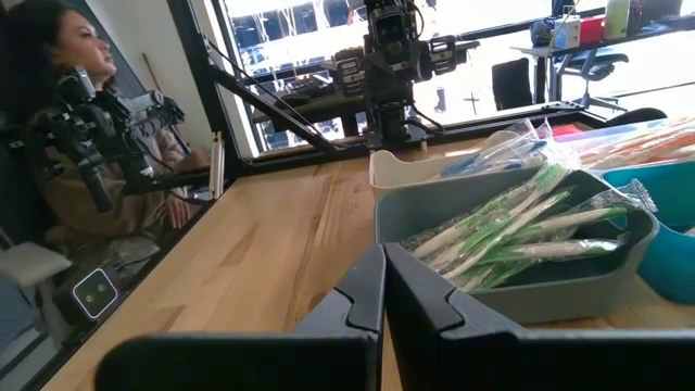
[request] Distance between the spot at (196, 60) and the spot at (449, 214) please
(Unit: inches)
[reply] 23.0
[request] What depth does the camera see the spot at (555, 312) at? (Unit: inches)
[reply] 10.4
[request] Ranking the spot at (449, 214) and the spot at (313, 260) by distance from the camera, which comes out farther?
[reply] spot at (313, 260)
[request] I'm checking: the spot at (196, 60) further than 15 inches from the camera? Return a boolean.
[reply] true
